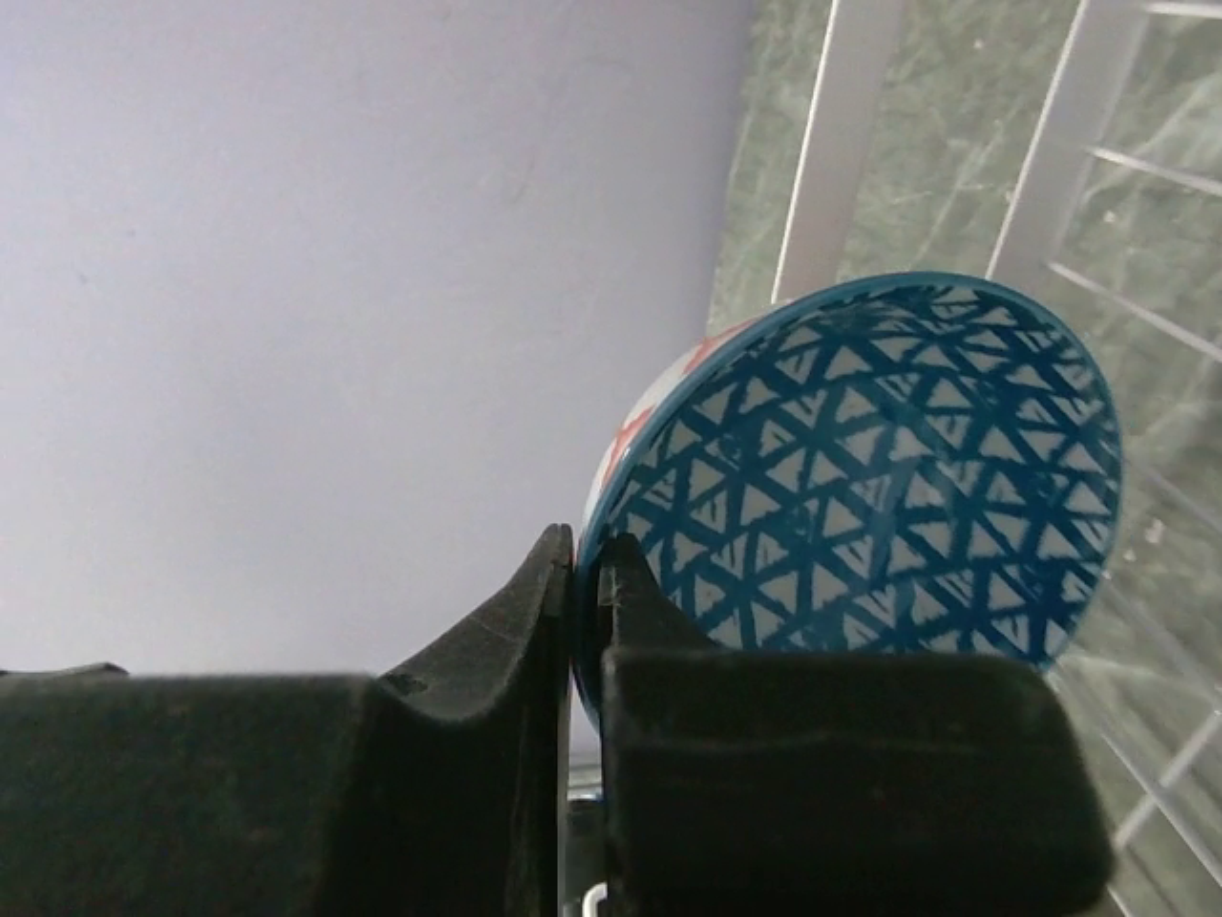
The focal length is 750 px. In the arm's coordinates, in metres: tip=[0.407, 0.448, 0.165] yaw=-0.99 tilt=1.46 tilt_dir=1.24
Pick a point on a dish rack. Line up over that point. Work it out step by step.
Dish rack: pixel (1135, 682)
Where the gripper would land: (1078, 532)
Error right in the picture ≈ -0.030 m (measured in the arm's xy plane; from this camera angle, the point appears right of the landing spot)
Error up in the picture ≈ -0.045 m
Picture right, in the arm's axes = (cos(yaw), sin(yaw)) = (cos(-0.99), sin(-0.99)) = (0.549, -0.836)
Picture up, in the arm's axes = (-sin(yaw), cos(yaw)) = (0.836, 0.549)
Move = error right × picture right + error up × picture up = -0.030 × (0.549, -0.836) + (-0.045) × (0.836, 0.549) = (-0.054, 0.000) m
Goal = tip + move = (0.407, 0.448) + (-0.054, 0.000) = (0.353, 0.448) m
Length of the move = √((-0.054)² + 0.000²) = 0.054 m
Lined up before moving (within 0.02 m)? 0.054 ≥ 0.02, so no
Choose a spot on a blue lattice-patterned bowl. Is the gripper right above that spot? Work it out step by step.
Blue lattice-patterned bowl: pixel (875, 469)
Where the gripper would land: (1078, 532)
Error right in the picture ≈ -0.017 m
Error up in the picture ≈ 0.014 m
Picture right, in the arm's axes = (cos(yaw), sin(yaw)) = (cos(-0.99), sin(-0.99)) = (0.549, -0.836)
Picture up, in the arm's axes = (-sin(yaw), cos(yaw)) = (0.836, 0.549)
Move = error right × picture right + error up × picture up = -0.017 × (0.549, -0.836) + 0.014 × (0.836, 0.549) = (0.002, 0.022) m
Goal = tip + move = (0.407, 0.448) + (0.002, 0.022) = (0.409, 0.470) m
Length of the move = √(0.002² + 0.022²) = 0.022 m
Lined up (within 0.02 m)? 0.022 ≥ 0.02, so no
